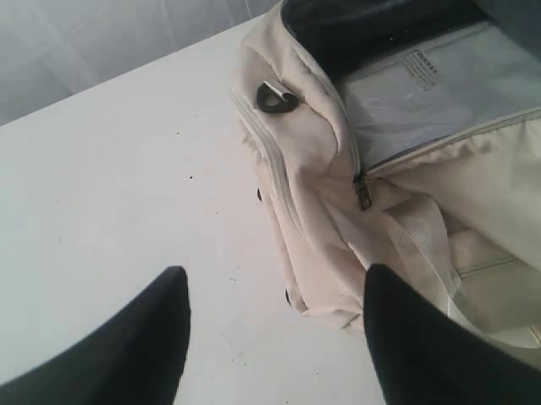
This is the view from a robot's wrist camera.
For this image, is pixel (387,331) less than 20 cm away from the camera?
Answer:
yes
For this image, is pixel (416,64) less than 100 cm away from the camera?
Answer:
yes
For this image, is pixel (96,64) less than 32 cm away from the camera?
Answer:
no
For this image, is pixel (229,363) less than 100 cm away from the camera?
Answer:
yes
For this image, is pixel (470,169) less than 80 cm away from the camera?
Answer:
yes
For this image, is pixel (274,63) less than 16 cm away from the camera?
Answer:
no
